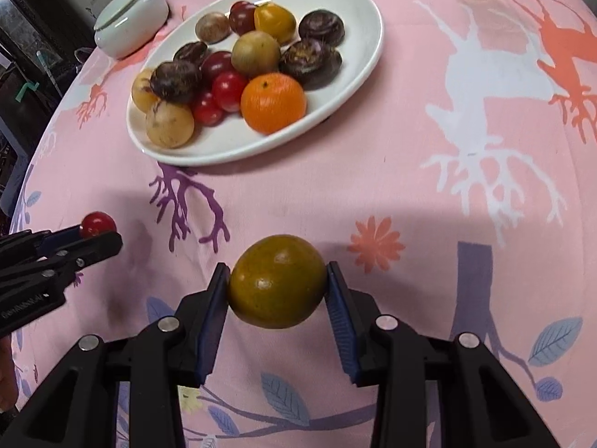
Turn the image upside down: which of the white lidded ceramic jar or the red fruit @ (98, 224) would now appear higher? The red fruit
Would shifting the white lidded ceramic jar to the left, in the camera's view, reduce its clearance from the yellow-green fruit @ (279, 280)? No
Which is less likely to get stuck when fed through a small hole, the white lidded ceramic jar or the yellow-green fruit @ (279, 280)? The yellow-green fruit
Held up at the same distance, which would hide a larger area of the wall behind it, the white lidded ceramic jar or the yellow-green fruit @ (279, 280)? The white lidded ceramic jar
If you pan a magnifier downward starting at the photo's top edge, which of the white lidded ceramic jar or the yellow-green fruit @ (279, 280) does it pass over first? The white lidded ceramic jar
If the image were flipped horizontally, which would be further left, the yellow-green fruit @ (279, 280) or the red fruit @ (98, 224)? The yellow-green fruit
